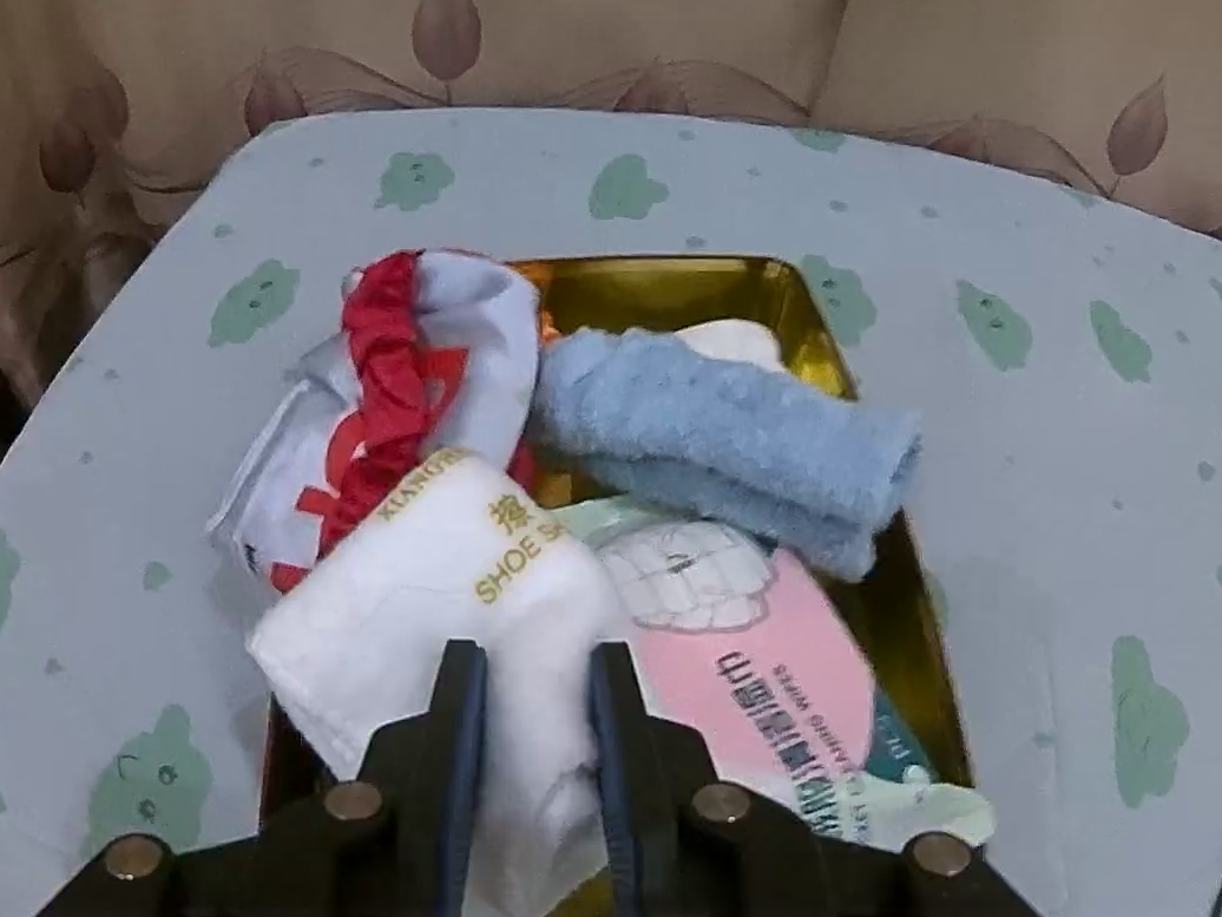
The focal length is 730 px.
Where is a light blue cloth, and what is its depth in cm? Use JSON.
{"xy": [738, 444], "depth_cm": 17.0}
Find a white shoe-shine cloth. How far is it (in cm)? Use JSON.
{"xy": [458, 556], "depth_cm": 13.1}
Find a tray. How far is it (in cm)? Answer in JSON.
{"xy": [889, 620], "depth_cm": 19.1}
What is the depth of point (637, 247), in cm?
35.5
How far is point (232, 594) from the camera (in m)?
0.241
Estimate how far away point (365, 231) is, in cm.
37.5
